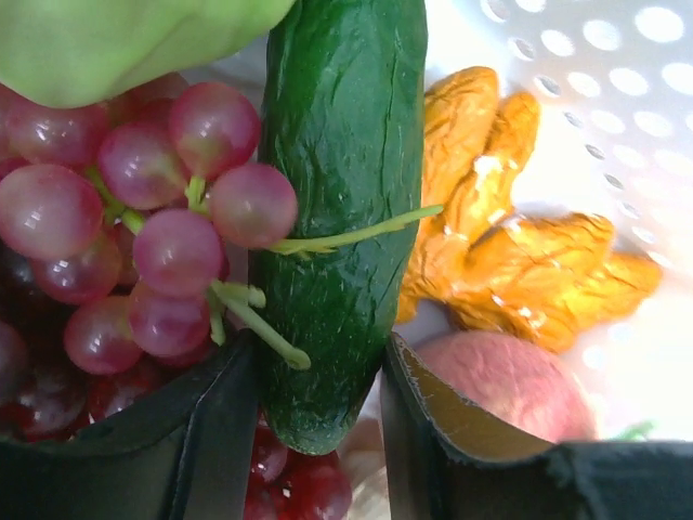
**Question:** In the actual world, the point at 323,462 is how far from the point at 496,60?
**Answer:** About 0.145m.

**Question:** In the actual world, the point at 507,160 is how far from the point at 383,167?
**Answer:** About 0.071m.

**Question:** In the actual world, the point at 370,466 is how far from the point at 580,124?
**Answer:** About 0.148m.

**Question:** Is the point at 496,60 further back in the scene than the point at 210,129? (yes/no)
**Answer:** Yes.

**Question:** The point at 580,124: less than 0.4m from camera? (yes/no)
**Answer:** Yes.

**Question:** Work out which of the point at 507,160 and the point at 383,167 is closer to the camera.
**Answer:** The point at 383,167.

